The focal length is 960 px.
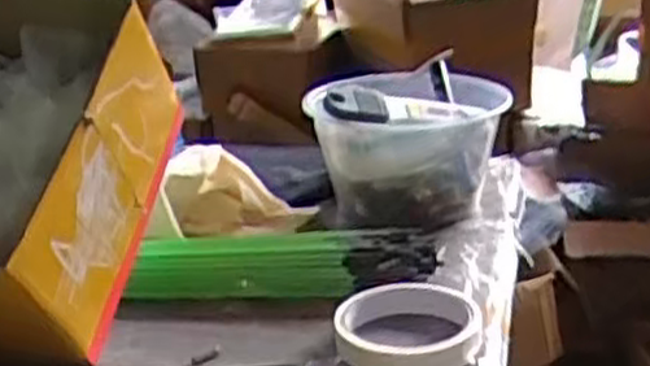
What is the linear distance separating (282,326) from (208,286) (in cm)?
6.4

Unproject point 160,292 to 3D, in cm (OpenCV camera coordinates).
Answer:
(-11.0, 7.3, 64.7)

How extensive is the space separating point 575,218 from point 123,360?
1218 mm

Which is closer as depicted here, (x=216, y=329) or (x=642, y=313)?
(x=216, y=329)

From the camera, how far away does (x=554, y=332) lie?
63.35 inches

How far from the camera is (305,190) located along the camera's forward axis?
2.617ft

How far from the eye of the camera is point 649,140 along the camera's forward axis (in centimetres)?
178.9

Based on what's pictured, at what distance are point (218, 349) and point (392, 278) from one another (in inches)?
4.81

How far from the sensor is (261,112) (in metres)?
1.85

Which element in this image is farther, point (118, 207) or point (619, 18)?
point (619, 18)

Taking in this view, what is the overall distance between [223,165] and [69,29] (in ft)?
0.53

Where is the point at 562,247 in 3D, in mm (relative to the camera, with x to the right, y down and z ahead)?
(404, 109, 1629)

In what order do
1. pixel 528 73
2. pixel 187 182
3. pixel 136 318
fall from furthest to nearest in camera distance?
1. pixel 528 73
2. pixel 187 182
3. pixel 136 318

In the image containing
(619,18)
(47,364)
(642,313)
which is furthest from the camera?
(619,18)

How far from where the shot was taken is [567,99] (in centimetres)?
214.6

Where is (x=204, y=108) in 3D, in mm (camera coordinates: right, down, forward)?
(-232, -144, 1858)

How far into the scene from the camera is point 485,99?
0.74 meters

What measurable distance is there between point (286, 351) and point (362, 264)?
81mm

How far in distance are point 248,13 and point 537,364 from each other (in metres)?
0.80

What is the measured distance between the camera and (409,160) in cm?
70.5

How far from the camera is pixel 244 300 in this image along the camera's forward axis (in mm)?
629

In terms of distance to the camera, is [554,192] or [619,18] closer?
[554,192]

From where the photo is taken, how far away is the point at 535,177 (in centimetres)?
170.9
